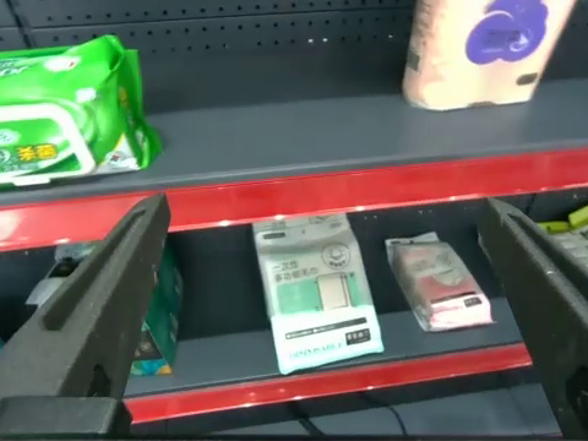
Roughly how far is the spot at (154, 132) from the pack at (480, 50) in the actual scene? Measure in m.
about 0.337 m
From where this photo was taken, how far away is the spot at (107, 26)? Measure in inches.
about 22.2 in
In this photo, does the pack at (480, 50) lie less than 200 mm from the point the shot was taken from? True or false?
false
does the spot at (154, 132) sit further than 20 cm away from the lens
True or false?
true
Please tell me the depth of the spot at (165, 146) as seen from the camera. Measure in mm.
about 416 mm
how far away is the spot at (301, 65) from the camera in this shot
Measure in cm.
about 56.2 cm
